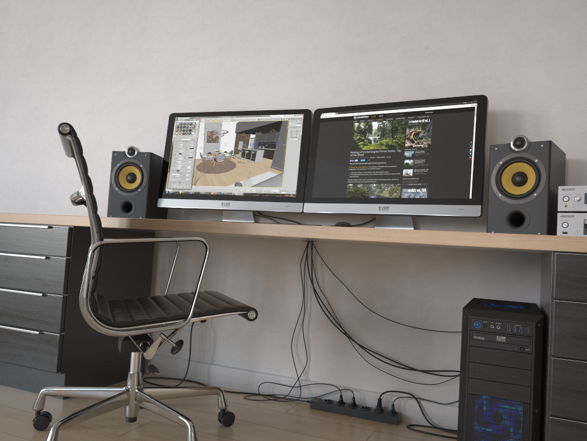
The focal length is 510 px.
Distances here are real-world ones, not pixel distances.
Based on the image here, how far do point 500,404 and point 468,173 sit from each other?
82 cm

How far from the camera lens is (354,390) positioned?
215 centimetres

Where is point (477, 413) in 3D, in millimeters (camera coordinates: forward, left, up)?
(1446, -524, -549)

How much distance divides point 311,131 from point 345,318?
0.83 m

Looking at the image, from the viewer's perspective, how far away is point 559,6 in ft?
6.41

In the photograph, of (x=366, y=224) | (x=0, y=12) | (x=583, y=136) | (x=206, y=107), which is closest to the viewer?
(x=583, y=136)

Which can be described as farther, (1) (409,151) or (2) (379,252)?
(2) (379,252)

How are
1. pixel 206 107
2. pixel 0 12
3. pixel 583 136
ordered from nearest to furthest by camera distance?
pixel 583 136 → pixel 206 107 → pixel 0 12

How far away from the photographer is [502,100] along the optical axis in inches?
79.2

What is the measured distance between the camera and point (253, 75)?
2.47 metres

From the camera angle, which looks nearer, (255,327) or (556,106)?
(556,106)

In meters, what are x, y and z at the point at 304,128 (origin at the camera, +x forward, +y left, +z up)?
(2.22, -0.05, 0.40)

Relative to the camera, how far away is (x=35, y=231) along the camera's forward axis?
214 cm

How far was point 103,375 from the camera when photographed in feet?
7.46

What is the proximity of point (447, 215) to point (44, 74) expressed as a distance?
2.51 m

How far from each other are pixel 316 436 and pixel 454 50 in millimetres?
1613

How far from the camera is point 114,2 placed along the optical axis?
9.38ft

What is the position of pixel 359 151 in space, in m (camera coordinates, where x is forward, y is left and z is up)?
(2.09, -0.27, 0.28)

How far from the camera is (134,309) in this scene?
1.68 metres

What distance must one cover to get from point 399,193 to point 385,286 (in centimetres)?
42

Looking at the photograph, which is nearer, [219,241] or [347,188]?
[347,188]

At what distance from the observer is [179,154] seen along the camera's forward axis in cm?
240

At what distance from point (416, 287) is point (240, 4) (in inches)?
63.5
